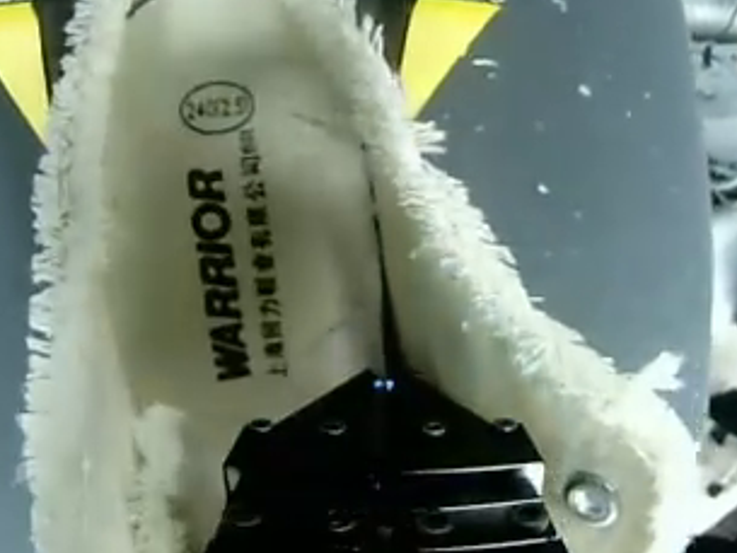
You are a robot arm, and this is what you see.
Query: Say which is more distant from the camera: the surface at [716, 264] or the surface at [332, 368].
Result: surface at [716, 264]
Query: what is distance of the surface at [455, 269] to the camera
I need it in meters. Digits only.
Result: 0.084
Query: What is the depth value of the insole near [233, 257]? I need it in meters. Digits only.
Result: 0.109
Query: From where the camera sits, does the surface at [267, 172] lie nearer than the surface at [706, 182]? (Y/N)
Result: Y
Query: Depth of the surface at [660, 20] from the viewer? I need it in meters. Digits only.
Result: 0.164
